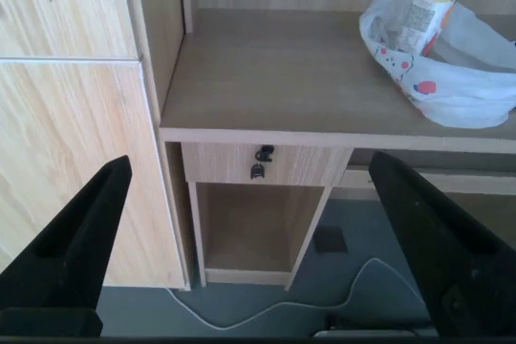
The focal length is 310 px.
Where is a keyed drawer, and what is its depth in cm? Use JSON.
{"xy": [218, 162], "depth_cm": 55.7}
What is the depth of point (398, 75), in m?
0.506
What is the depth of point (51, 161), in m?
0.544
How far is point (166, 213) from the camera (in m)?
0.656
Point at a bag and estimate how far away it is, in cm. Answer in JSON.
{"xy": [464, 91], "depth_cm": 45.9}
